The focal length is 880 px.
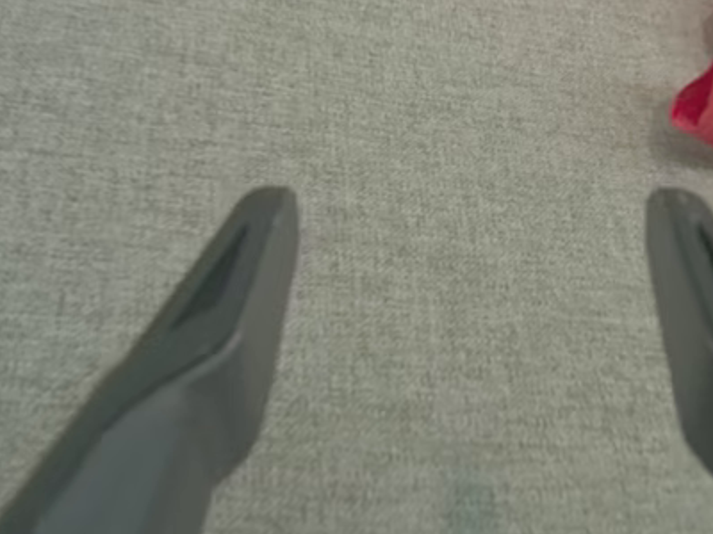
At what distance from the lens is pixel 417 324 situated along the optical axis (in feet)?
0.52

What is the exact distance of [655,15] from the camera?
8.89 inches

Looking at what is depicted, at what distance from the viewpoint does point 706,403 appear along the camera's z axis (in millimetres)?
82

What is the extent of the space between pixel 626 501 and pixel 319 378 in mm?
57

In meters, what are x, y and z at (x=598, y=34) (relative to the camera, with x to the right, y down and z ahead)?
(0.063, -0.060, 0.215)

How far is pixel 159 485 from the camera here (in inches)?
3.00

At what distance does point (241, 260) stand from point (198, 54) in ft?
0.32

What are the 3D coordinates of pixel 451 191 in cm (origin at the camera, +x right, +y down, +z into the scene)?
(2.0, -1.5, 17.5)

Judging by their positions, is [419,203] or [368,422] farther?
[419,203]

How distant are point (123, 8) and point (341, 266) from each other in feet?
0.25

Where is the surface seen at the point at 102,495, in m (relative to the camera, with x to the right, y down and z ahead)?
(-0.020, 0.018, 0.073)

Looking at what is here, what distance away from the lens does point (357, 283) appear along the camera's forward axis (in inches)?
6.29

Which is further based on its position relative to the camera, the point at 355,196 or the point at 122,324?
the point at 355,196

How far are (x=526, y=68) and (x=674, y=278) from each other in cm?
12.0

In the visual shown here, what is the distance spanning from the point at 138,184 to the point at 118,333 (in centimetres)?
3.0

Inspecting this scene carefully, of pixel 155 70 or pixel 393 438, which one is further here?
pixel 155 70

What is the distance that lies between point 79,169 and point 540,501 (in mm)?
99

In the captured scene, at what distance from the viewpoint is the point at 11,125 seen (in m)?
0.16

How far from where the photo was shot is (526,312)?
0.540 feet

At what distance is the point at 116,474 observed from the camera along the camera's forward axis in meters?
0.07

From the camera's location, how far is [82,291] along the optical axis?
0.487ft
